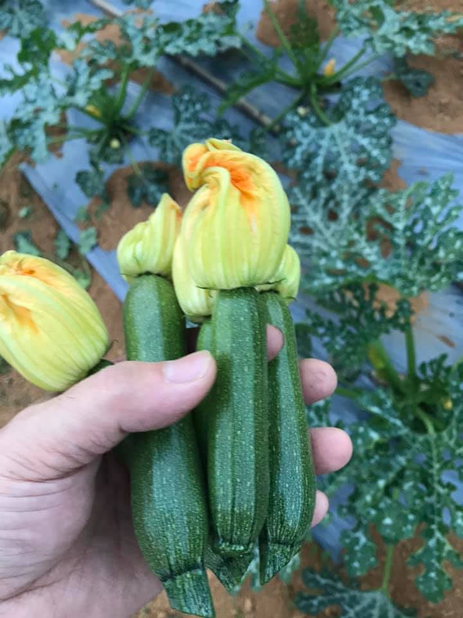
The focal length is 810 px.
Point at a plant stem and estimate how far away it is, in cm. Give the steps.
Position in the image: (410, 353)
Edge pixels: (409, 324), (413, 383)
Span in the image = √((413 - 409)² + (383 - 324)²) = 59 px
Physical span ≈ 9.9 cm
Distance = focal length · physical span / span in the image = 810 · 9.9 / 59 = 135.9 cm
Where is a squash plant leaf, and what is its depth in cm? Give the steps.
Position in the image: (343, 138)
Edge pixels: (294, 168), (389, 109)
Span in the image = √((389 - 294)² + (168 - 109)²) = 112 px
Physical span ≈ 21.1 cm
Distance = focal length · physical span / span in the image = 810 · 21.1 / 112 = 152.6 cm
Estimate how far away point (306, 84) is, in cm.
164.6
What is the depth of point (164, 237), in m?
1.062
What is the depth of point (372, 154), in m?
1.503
